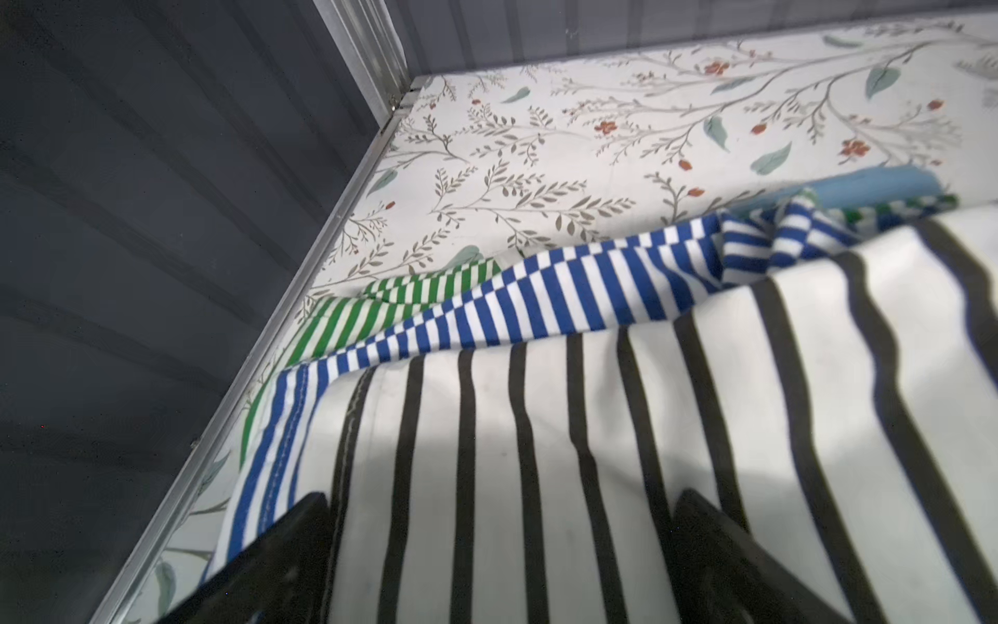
The blue-and-white striped garment at pixel <639, 278> sits 0.09 m from the gripper's fingertips.
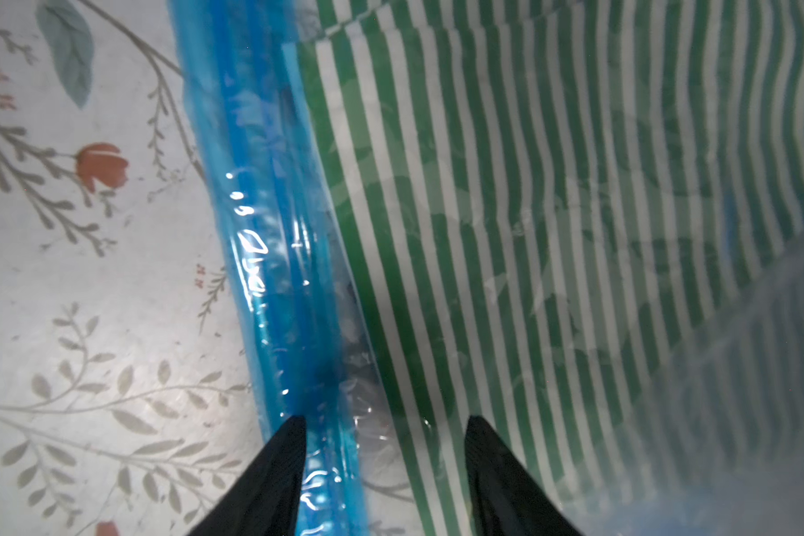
The green-and-white striped garment at pixel <577, 162> sits 0.11 m from the gripper's fingertips.
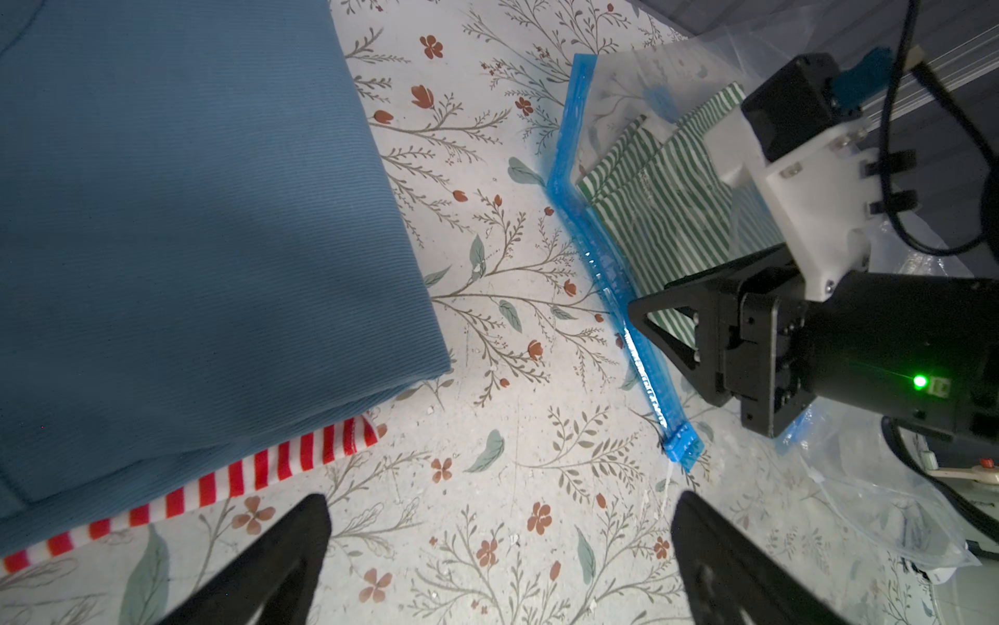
The blue garment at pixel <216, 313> sits 0.11 m from the gripper's fingertips.
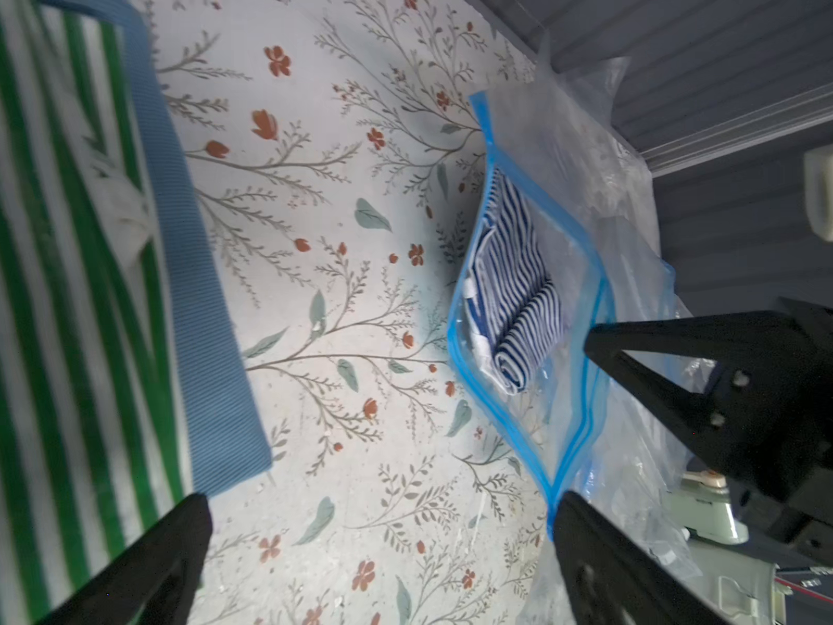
The green-and-white striped garment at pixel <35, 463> sits 0.10 m from the gripper's fingertips.
